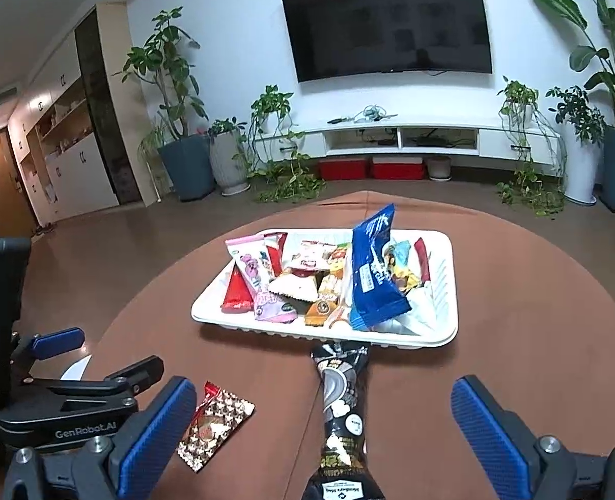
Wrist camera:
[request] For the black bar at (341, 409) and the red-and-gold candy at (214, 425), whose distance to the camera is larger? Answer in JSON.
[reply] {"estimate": "red-and-gold candy"}
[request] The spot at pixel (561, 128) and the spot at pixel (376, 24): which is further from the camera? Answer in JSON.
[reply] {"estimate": "spot at pixel (376, 24)"}
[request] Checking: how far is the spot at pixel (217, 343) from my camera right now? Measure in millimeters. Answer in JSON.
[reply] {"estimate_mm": 302}
